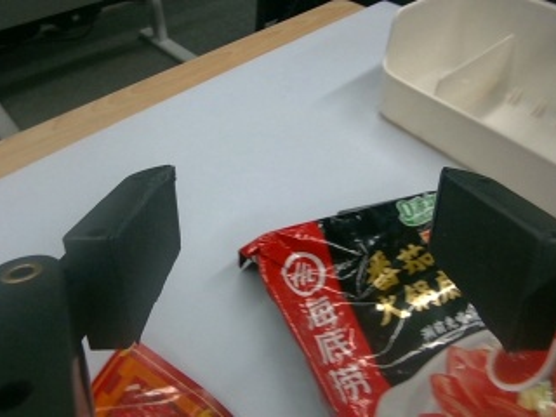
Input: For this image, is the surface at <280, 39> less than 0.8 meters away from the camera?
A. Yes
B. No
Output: A.
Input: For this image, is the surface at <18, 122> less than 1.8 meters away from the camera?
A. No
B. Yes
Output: B.
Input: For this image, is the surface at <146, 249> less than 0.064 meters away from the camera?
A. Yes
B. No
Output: B.
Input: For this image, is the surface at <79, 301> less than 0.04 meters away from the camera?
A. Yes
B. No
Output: B.
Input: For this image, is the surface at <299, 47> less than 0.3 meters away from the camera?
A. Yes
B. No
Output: B.
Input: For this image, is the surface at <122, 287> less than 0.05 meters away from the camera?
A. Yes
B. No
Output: B.
